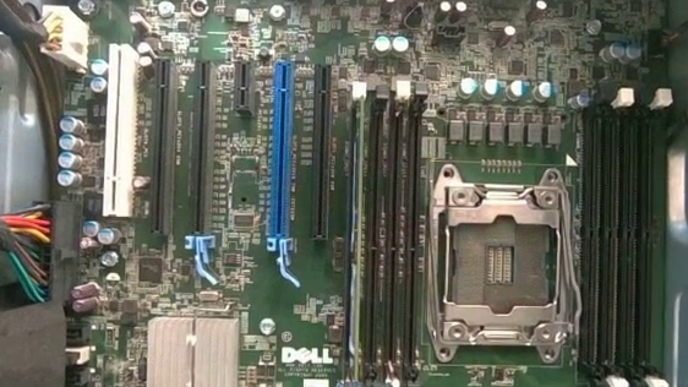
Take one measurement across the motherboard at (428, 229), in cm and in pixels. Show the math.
True span ≈ 30.5 cm
Endpoints: (83, 238), (661, 223)
Apparent span = √((661 − 83)² + (238 − 223)²) = 578 px
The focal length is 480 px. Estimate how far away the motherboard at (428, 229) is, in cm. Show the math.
Depth = focal length × true span ÷ apparent span = 480 × 30.5 ÷ 578 = 25.3 cm
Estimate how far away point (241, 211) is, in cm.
25.5
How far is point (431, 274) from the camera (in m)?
0.254
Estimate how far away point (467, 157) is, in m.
0.259
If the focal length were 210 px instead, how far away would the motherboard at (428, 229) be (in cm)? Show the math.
Depth = focal length × true span ÷ apparent span = 210 × 30.5 ÷ 578 = 11.1 cm
